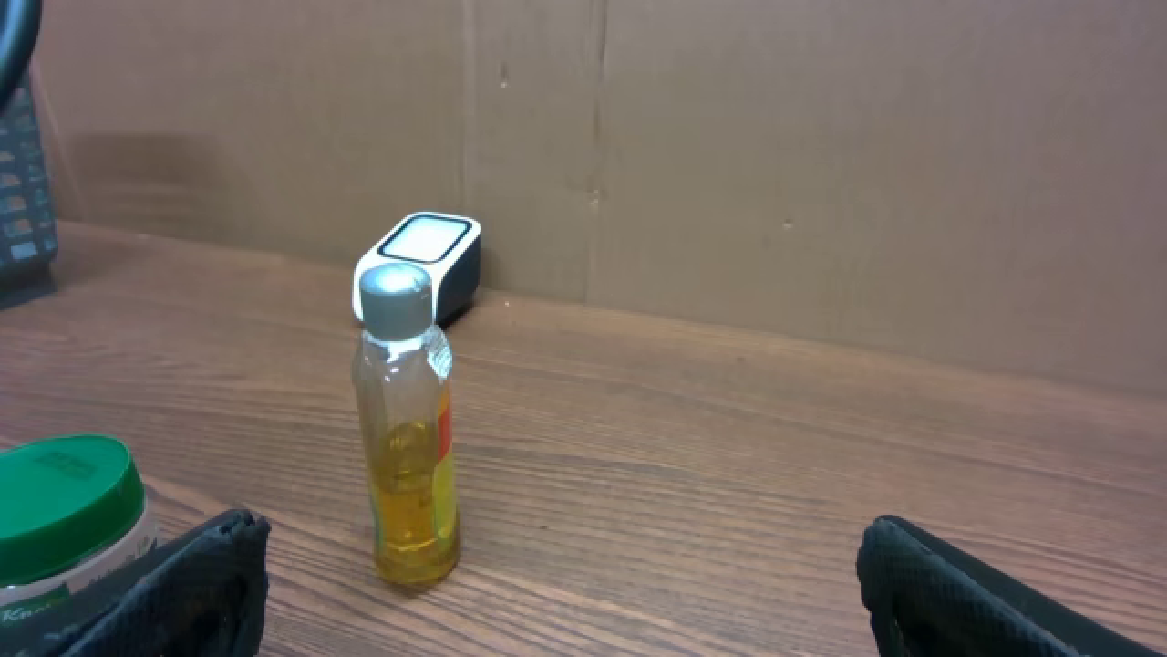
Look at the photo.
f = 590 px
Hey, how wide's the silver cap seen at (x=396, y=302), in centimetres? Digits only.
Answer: 3
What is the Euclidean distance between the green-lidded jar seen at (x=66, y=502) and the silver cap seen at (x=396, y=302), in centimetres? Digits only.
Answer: 15
